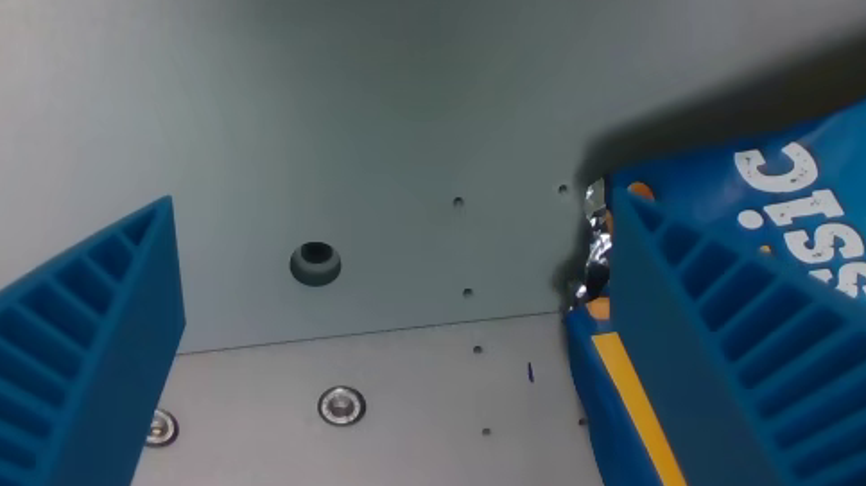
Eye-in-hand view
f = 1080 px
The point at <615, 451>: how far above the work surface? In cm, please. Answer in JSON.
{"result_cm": 3.4}
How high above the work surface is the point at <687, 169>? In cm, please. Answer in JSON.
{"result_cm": 3.7}
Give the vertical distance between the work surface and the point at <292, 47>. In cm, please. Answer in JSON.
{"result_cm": 0.0}
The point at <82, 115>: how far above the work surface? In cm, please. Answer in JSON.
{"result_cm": 0.0}
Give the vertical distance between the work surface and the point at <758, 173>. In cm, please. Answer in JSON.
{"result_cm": 4.4}
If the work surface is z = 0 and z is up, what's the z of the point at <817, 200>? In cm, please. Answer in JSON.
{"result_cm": 4.6}
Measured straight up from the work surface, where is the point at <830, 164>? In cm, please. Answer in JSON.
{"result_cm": 4.5}
